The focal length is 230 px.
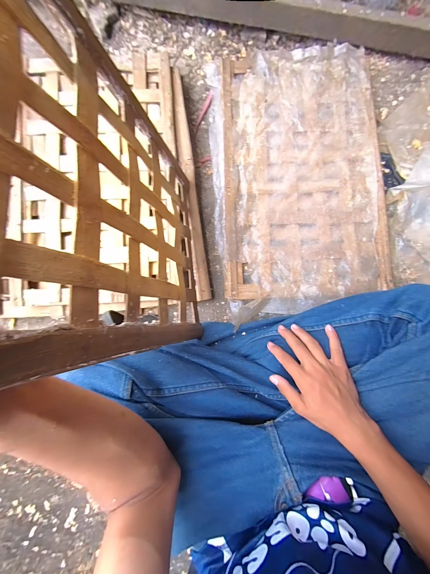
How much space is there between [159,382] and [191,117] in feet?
2.025

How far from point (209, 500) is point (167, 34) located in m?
0.962

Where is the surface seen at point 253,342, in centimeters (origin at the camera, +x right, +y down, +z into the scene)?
(7.2, 10.4, 42.5)

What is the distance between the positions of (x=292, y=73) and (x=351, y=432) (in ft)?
2.376

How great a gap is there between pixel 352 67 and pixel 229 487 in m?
0.866

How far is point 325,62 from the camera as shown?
20.54 inches

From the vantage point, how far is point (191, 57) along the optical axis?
566 mm

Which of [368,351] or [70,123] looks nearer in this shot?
[70,123]

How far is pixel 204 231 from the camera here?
1.748 ft

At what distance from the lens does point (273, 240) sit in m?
0.489

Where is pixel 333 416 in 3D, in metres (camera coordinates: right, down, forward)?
(0.166, 0.181, 0.317)

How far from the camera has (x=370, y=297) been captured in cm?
37.5

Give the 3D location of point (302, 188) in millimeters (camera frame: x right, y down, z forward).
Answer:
(192, -216, 501)

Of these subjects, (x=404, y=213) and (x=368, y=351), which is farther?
(x=404, y=213)

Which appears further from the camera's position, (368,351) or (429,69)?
(429,69)

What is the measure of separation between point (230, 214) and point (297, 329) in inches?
10.51

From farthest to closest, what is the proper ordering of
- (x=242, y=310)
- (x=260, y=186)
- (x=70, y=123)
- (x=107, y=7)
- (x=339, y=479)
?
(x=107, y=7), (x=260, y=186), (x=242, y=310), (x=339, y=479), (x=70, y=123)

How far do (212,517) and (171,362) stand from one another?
0.214 m

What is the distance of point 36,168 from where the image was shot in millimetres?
160

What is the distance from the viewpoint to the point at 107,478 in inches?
8.89

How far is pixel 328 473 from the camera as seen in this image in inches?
12.38

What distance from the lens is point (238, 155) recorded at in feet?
1.643

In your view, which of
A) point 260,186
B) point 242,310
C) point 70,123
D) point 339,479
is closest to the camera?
point 70,123
